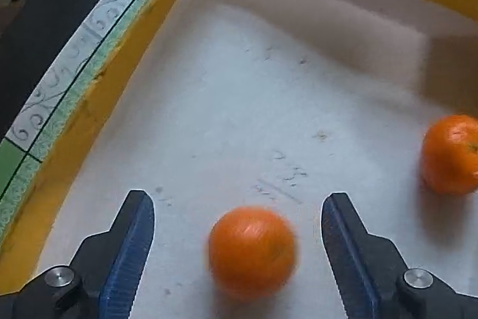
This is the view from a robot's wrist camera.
**Question:** the orange at <253, 252>, width
1: 1.9 in
2: 1.3 in
3: 2.9 in
**Answer:** 2

